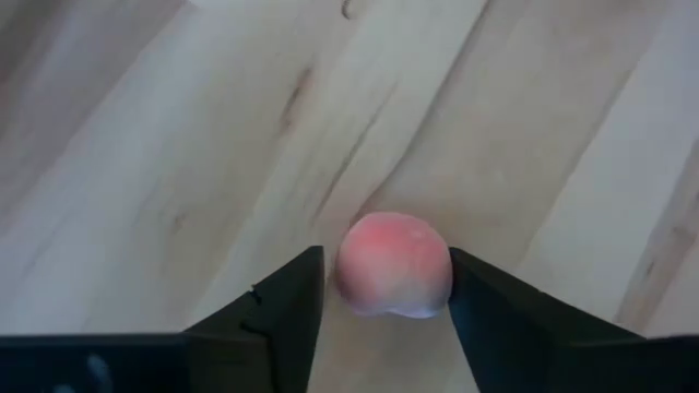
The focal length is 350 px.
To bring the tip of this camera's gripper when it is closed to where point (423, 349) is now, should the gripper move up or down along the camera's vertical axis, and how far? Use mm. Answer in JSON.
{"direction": "down", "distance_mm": 32}

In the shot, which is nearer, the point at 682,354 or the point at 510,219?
the point at 682,354

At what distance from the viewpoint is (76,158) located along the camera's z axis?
10.7 cm

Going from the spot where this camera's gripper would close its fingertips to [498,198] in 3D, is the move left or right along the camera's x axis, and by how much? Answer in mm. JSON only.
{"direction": "right", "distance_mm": 39}

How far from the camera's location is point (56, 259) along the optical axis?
0.109m

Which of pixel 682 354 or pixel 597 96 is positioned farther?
pixel 597 96

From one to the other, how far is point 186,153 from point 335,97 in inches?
1.97

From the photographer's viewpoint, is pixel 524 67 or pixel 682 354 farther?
pixel 524 67

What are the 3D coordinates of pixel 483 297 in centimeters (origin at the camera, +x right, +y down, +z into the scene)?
(3.0, 2.2, 8.0)

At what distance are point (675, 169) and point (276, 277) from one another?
14.1 cm

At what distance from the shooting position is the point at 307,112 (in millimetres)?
112

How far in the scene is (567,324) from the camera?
2.41 inches

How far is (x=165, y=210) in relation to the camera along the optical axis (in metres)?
0.111

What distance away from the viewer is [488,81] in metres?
0.116

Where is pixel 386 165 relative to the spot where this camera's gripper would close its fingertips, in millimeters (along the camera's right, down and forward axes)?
(1, -30, 6)

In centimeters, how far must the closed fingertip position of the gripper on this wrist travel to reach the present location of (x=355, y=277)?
1.6

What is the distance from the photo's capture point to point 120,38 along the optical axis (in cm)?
10.6

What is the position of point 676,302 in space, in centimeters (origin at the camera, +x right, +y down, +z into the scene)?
(11.8, 3.7, 12.7)

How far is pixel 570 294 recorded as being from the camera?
12.4cm

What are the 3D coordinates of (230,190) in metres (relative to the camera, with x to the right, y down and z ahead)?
(-0.038, -0.003, 0.112)

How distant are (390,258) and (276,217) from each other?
0.041 m

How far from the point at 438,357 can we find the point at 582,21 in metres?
0.124

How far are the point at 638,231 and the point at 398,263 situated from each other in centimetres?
9.4

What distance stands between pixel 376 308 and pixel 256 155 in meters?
0.059

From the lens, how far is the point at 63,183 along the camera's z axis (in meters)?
0.108
